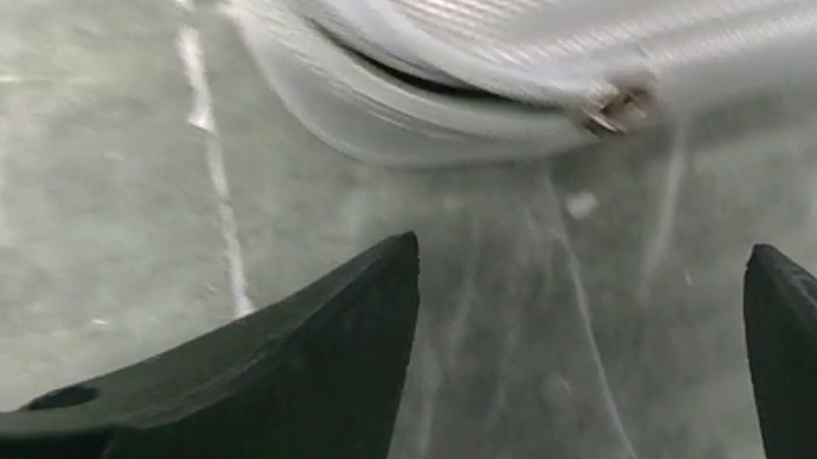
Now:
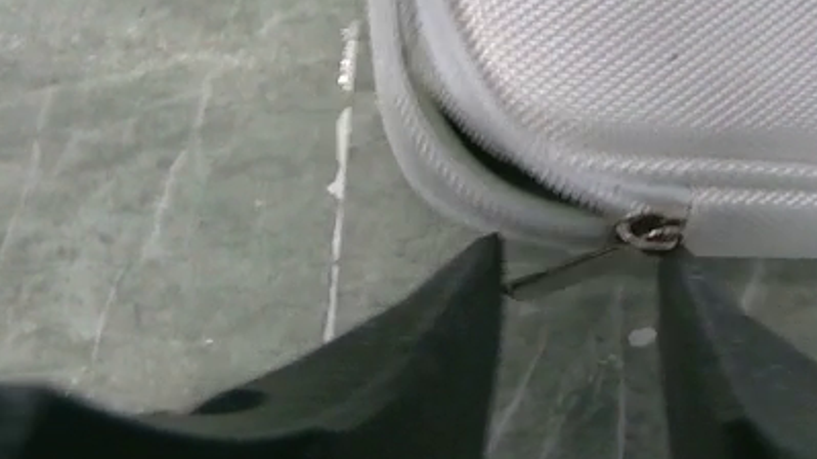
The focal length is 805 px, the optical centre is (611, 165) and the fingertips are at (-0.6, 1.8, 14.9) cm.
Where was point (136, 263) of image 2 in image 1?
out of view
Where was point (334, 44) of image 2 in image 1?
out of view
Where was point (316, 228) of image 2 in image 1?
[189, 169]
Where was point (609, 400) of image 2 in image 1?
[563, 278]
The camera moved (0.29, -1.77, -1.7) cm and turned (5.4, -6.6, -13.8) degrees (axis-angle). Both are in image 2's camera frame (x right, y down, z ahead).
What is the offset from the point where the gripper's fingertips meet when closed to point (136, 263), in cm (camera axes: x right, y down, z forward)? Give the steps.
Match in image 1: out of view, so can't triangulate
Estimated depth ~ 18.9 cm
Right of the camera = (x - centre x) * depth / focal length = (136 - 611) * 18.9 / 805 = -11.2 cm
Down from the camera = (y - centre y) * depth / focal length = (263 - 165) * 18.9 / 805 = 2.3 cm
Offset = (right, down, depth) - fingertips = (-11.2, 2.3, 18.9) - (-0.6, 1.8, 14.9) = (-10.6, 0.5, 4.0) cm
Is that point where the fingertips would close? no
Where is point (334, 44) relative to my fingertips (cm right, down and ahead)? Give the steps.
Match in image 1: out of view, so can't triangulate
Estimated depth ~ 20.4 cm
Right of the camera = (x - centre x) * depth / focal length = (334 - 611) * 20.4 / 805 = -7.0 cm
Down from the camera = (y - centre y) * depth / focal length = (44 - 165) * 20.4 / 805 = -3.1 cm
Offset = (right, down, depth) - fingertips = (-7.0, -3.1, 20.4) - (-0.6, 1.8, 14.9) = (-6.4, -4.9, 5.5) cm
Is that point where the fingertips would close? no
